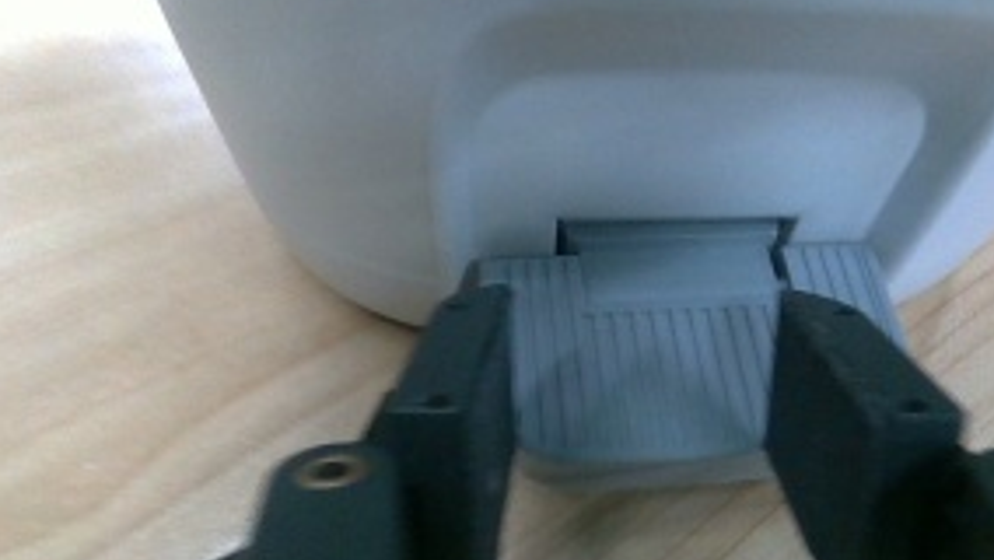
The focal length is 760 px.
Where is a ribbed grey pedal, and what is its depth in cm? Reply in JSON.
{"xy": [642, 316], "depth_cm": 10.9}
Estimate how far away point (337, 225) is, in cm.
11.9
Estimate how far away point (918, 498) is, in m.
0.08
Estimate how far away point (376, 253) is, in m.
0.12
